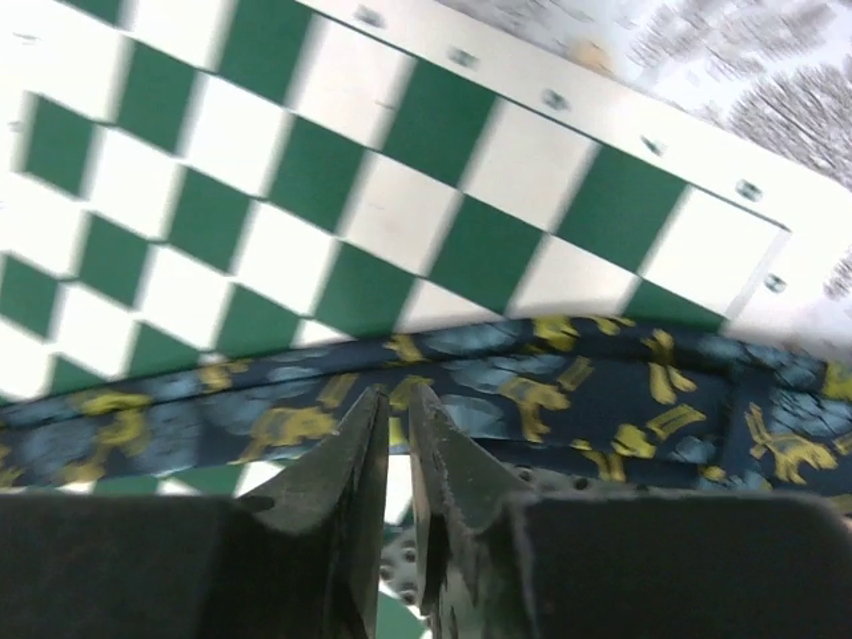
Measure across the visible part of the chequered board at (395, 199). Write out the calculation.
Real span ≈ 33.9 cm
Edges: (8, 199), (851, 199)
Span in the image = 851 - 8 = 843 px
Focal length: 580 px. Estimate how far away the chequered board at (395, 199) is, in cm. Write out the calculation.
Depth = focal length * real span / span in the image = 580 * 33.9 / 843 = 23.3 cm
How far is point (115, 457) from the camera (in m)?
0.271
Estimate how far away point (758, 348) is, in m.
0.205
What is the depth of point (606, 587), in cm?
3.1
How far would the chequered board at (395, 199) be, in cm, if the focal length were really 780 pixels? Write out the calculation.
Depth = focal length * real span / span in the image = 780 * 33.9 / 843 = 31.4 cm
